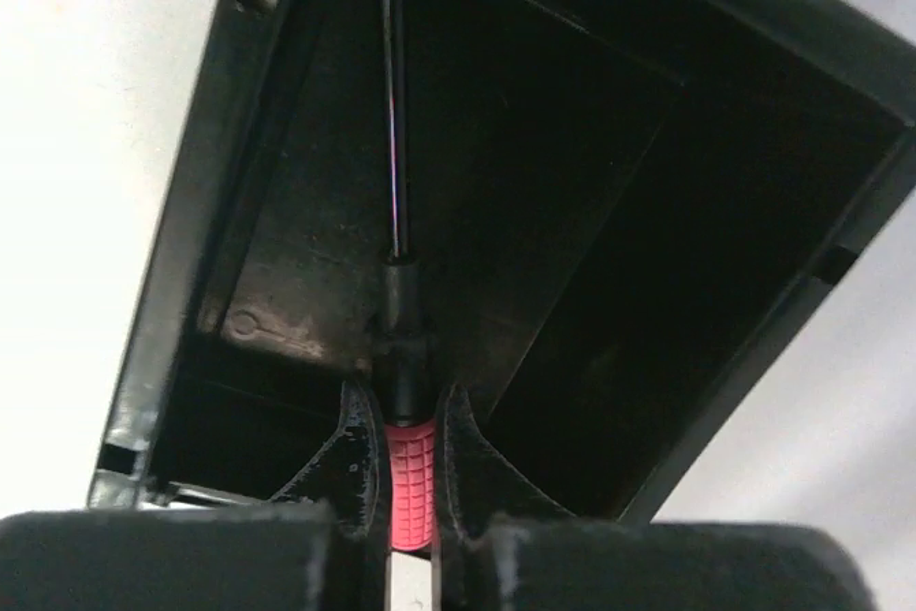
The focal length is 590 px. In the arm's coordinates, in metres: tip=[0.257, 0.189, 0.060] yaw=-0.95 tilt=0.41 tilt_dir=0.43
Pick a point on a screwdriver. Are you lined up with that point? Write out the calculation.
Screwdriver: at (405, 343)
Where the gripper would land: (404, 309)
Error right in the picture ≈ -0.003 m
Error up in the picture ≈ 0.025 m (measured parallel to the ground, though from here the point appears below the landing spot)
Picture right, in the arm's axes = (cos(yaw), sin(yaw)) = (cos(-0.95), sin(-0.95)) = (0.582, -0.813)
Picture up, in the arm's axes = (-sin(yaw), cos(yaw)) = (0.813, 0.582)
Move = error right × picture right + error up × picture up = -0.003 × (0.582, -0.813) + 0.025 × (0.813, 0.582) = (0.019, 0.017) m
New position = tip + move = (0.257, 0.189) + (0.019, 0.017) = (0.276, 0.206) m
Length of the move = √(0.019² + 0.017²) = 0.025 m
Lined up (within 0.02 m)? 0.025 ≥ 0.02, so no
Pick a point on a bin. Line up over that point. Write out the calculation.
Bin: at (182, 220)
Where the gripper would land: (404, 309)
Error right in the picture ≈ -0.042 m
Error up in the picture ≈ 0.053 m
Picture right, in the arm's axes = (cos(yaw), sin(yaw)) = (cos(-0.95), sin(-0.95)) = (0.582, -0.813)
Picture up, in the arm's axes = (-sin(yaw), cos(yaw)) = (0.813, 0.582)
Move = error right × picture right + error up × picture up = -0.042 × (0.582, -0.813) + 0.053 × (0.813, 0.582) = (0.019, 0.065) m
New position = tip + move = (0.257, 0.189) + (0.019, 0.065) = (0.276, 0.254) m
Length of the move = √(0.019² + 0.065²) = 0.068 m
Lined up to begin with (within 0.02 m)? 0.068 ≥ 0.02, so no
